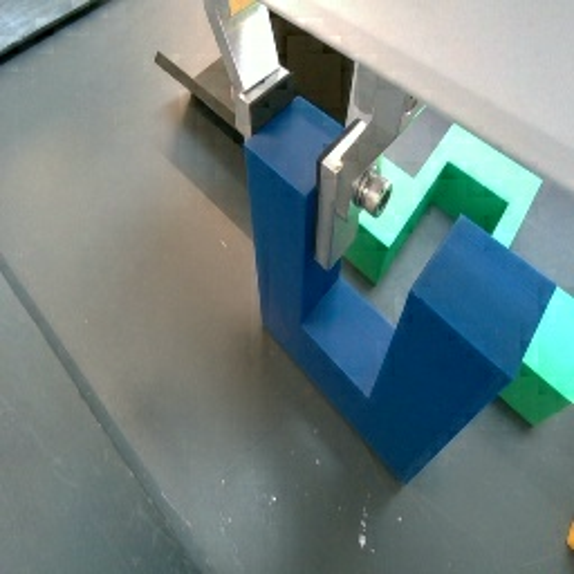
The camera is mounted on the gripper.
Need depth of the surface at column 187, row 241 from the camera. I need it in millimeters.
About 234 mm from the camera.
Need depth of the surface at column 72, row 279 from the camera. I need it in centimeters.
Around 22.2 cm.
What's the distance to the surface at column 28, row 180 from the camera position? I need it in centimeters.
Depth: 25.6 cm.
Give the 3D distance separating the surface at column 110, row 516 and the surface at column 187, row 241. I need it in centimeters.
13.0 cm
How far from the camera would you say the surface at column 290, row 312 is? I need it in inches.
That's 6.7 in.
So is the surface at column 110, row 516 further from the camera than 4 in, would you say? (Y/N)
Y
